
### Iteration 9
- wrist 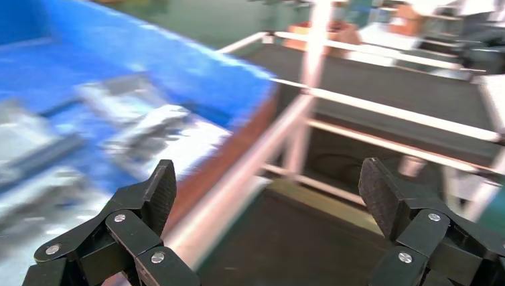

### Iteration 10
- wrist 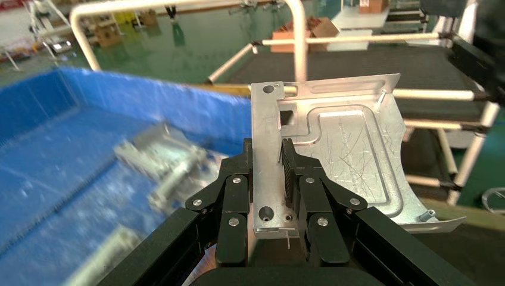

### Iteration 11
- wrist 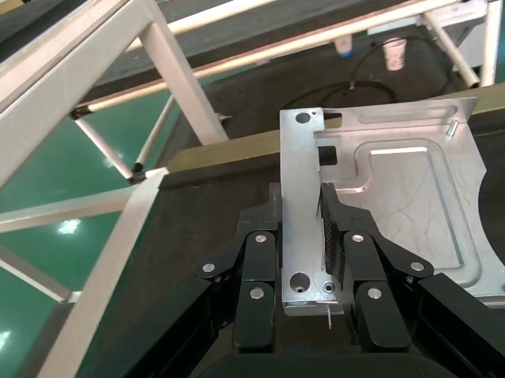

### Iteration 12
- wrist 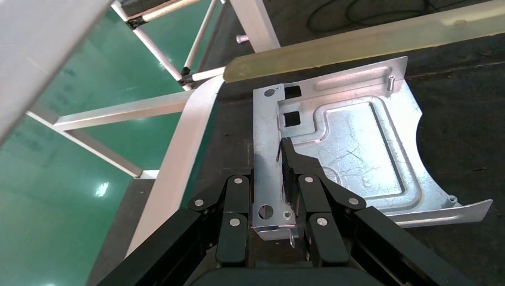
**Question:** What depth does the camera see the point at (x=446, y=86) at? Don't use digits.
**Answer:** Twenty-one centimetres.

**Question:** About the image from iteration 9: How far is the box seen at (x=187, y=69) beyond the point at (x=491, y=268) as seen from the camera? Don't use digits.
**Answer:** Thirty-four centimetres.

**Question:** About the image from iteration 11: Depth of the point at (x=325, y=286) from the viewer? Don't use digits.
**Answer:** Fourteen centimetres.

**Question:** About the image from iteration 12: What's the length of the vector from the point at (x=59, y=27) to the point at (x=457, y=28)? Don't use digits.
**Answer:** Thirty centimetres.

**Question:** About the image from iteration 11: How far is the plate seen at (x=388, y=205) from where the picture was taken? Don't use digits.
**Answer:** Seventeen centimetres.

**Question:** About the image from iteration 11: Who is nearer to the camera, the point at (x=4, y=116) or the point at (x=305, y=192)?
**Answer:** The point at (x=305, y=192).

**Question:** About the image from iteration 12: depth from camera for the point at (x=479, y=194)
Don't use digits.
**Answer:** Sixteen centimetres.

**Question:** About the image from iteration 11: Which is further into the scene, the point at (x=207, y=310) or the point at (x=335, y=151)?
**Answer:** The point at (x=335, y=151).

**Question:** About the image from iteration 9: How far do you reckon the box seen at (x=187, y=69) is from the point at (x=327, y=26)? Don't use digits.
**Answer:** Twenty-seven centimetres.

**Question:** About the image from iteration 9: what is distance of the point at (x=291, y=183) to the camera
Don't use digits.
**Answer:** Sixty-seven centimetres.

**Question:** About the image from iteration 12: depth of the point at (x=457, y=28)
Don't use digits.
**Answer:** Twenty-three centimetres.

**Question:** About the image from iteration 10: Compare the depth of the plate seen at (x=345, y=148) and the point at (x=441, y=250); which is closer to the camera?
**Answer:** The plate seen at (x=345, y=148).

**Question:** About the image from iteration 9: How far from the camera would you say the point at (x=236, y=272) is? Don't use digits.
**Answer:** Forty-eight centimetres.

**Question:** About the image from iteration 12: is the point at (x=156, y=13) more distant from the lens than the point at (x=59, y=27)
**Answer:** Yep.

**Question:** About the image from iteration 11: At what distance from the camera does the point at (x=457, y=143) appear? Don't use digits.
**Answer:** Nineteen centimetres.

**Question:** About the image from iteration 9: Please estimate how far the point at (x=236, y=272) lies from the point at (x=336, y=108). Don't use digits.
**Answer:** Seventy-five centimetres.

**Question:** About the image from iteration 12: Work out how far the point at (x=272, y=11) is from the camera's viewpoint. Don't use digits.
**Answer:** One hundred fifteen centimetres.

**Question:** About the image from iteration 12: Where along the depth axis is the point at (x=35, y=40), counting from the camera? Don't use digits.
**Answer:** Eleven centimetres.

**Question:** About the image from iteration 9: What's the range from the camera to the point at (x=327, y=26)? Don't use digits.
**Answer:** Fifty-three centimetres.

